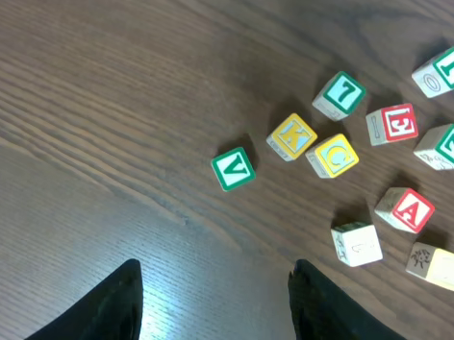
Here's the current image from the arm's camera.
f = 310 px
Figure out whether the yellow-faced cube at (291, 137) lies left or right of the hand. Return JSON.
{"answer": "right"}
Figure out whether the green-faced cube at (234, 170) lies left or right of the hand. Return JSON.
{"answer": "right"}
how far is the green-faced cube at (234, 170) in front of gripper along the direction its pointing
Answer in centimeters. Return JSON.
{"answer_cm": 17.0}
